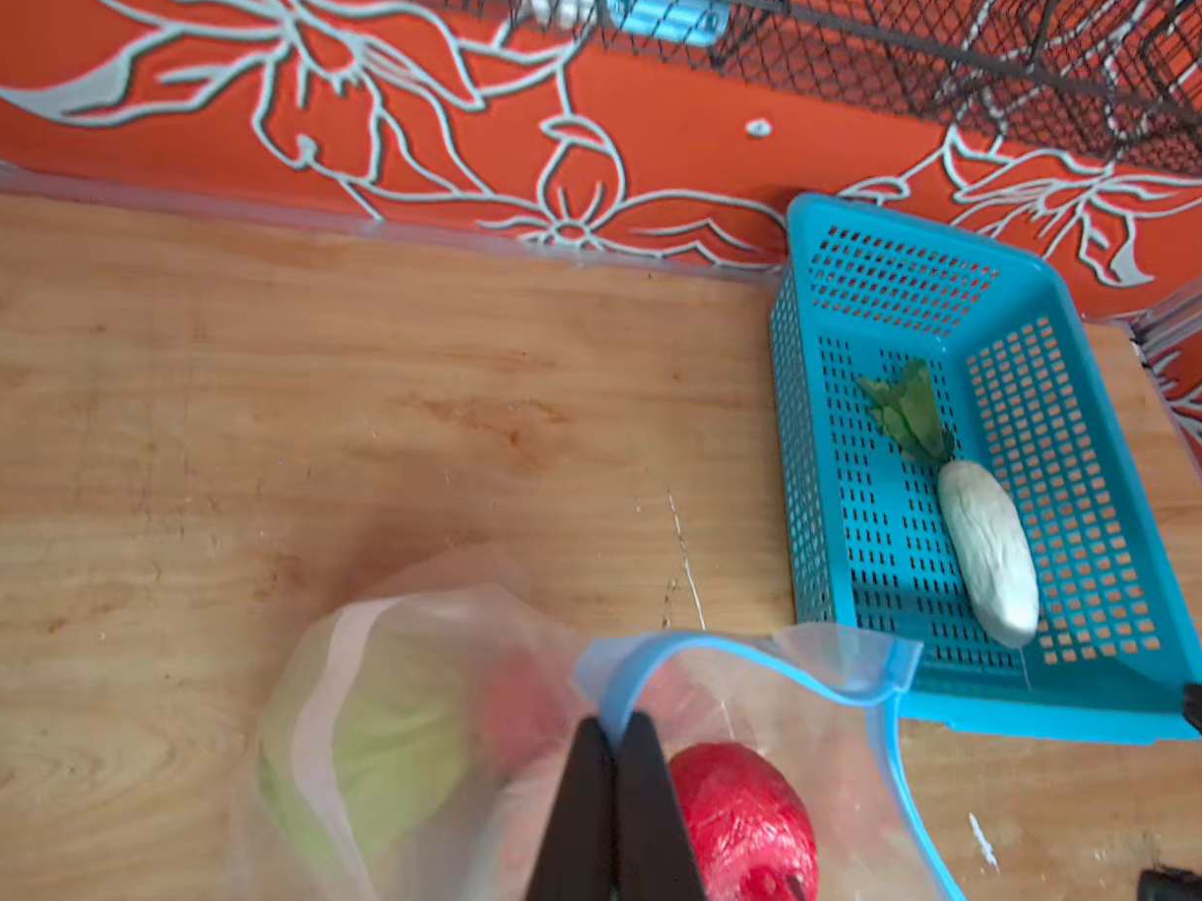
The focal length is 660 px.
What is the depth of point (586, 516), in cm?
46.4
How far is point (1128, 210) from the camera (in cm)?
61.9
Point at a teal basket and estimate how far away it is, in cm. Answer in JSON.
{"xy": [899, 289], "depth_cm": 58.9}
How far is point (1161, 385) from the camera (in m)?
0.778
